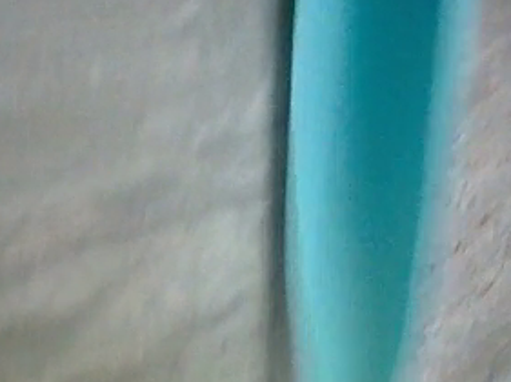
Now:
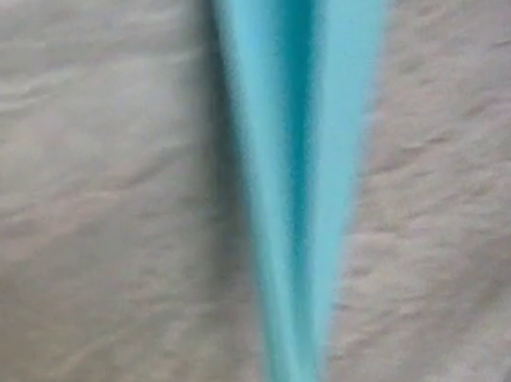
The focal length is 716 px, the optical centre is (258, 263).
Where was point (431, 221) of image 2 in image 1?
[445, 321]
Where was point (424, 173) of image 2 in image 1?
[442, 280]
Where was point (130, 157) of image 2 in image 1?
[213, 301]
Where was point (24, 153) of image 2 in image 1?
[129, 310]
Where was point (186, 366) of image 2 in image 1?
out of view
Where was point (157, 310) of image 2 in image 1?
out of view
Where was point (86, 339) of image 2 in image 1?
out of view
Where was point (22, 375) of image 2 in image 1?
out of view
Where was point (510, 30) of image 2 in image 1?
out of view
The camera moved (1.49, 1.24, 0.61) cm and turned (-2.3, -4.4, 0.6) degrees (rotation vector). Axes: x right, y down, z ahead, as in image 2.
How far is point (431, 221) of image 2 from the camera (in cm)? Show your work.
Same point in image 1: (445, 321)
Lens distortion: small
Corrected for the turn = (445, 321) rotated by (2.3, 4.4, -0.6) degrees = (505, 291)
Disparity in x = 505 - 431 = 74 px
Pixels from centre = 505 - 258 = 247 px
Depth = (focal length * move right - pixels from centre * move ahead) / disparity = (716 * 1.49 - 247 * 0.61) / 74 = (1066.84 - 150.67) / 74 = 916.17 / 74 = 12.4 cm
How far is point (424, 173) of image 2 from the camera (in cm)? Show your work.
Same point in image 1: (442, 280)
Lens distortion: small
Corrected for the turn = (442, 280) rotated by (2.3, 4.4, -0.6) degrees = (502, 249)
Disparity in x = 502 - 424 = 78 px
Pixels from centre = 502 - 258 = 244 px
Depth = (focal length * move right - pixels from centre * move ahead) / disparity = (716 * 1.49 - 244 * 0.61) / 78 = (1066.84 - 148.84) / 78 = 918 / 78 = 11.8 cm
